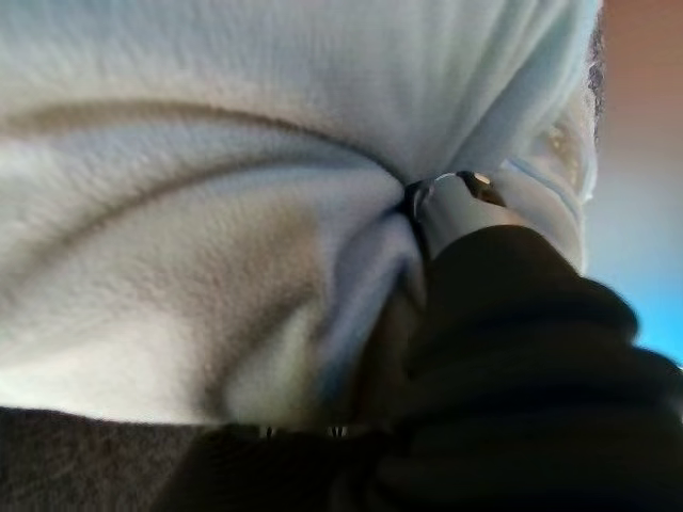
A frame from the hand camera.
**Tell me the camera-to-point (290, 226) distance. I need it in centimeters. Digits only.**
6.1

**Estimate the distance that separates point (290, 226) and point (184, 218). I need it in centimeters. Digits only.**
1.8

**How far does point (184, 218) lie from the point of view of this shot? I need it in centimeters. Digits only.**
5.6

